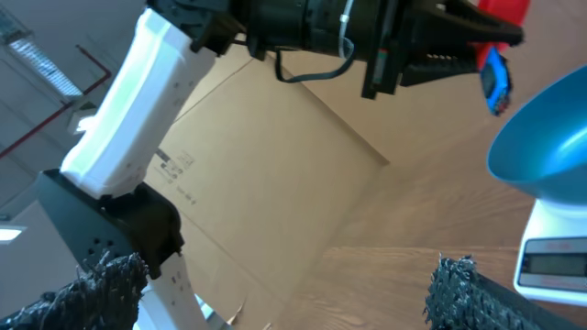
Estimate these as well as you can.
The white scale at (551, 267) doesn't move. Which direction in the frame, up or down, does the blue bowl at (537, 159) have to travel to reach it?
Down.
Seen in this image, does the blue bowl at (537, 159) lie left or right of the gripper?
Right.
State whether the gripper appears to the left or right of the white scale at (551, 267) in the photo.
Left.
